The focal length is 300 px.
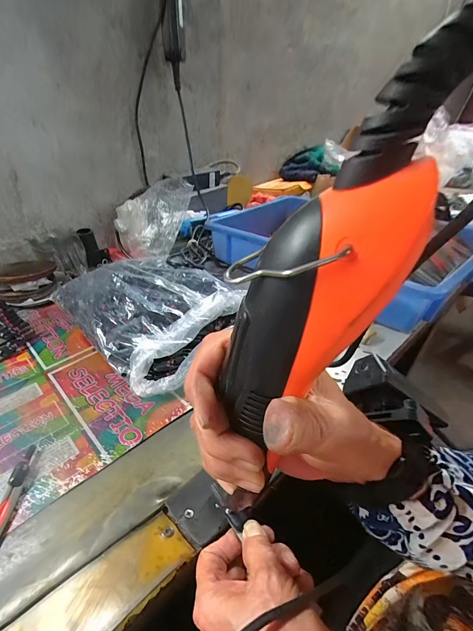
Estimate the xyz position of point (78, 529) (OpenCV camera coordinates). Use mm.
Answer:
(-131, 177, 208)

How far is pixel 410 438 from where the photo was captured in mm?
197

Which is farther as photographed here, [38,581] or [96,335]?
[96,335]

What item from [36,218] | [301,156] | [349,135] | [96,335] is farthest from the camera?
[349,135]

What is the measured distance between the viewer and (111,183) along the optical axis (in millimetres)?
695

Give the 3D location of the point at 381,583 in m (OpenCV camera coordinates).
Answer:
(0.151, 0.283, 0.299)

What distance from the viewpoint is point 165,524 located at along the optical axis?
0.723ft

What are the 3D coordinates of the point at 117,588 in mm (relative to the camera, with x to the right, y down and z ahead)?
(-86, 197, 177)

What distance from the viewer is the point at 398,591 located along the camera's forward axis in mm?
286

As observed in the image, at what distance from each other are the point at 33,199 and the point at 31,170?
48mm

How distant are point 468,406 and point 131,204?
4.811 feet

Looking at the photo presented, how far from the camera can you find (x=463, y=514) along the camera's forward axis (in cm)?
20.5

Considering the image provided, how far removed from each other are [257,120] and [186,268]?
0.745 m

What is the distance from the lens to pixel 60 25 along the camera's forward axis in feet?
1.758

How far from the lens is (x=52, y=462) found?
259mm

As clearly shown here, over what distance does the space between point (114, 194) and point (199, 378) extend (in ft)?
2.285

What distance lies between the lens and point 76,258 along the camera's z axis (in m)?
0.617

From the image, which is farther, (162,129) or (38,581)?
(162,129)

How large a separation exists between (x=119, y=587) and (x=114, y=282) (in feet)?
1.211

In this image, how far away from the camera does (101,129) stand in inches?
25.31

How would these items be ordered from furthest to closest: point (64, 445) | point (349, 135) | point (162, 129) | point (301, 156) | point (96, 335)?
point (349, 135) > point (301, 156) > point (162, 129) > point (96, 335) > point (64, 445)

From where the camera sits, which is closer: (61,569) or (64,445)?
(61,569)
